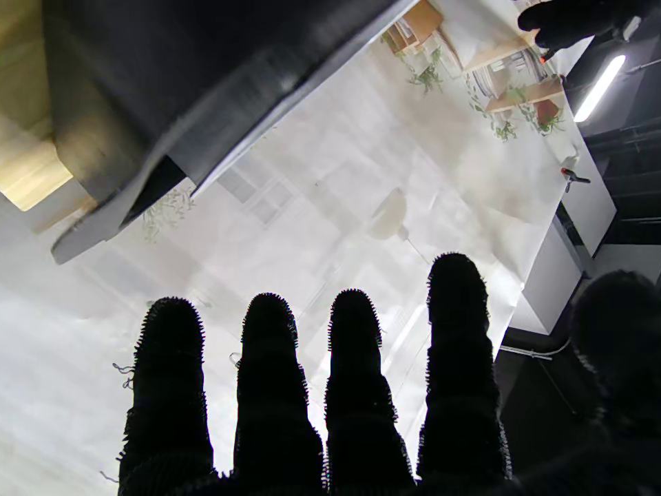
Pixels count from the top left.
Looking through the camera, the spot at column 332, row 236 is about 72cm away.
Measured from the camera, the spot at column 33, row 204 is 30cm away.
From the viewpoint of this photo, the spot at column 594, row 25 is 30cm away.
Seen from the camera, of the spot at column 531, row 370 and the spot at column 489, row 65 the further one is the spot at column 531, row 370.
Comparing how far the spot at column 138, row 263 and the spot at column 498, row 216 are from the camera, the nearer is the spot at column 138, row 263.
The distance of the spot at column 531, row 370 from the spot at column 138, row 263 is about 214cm.
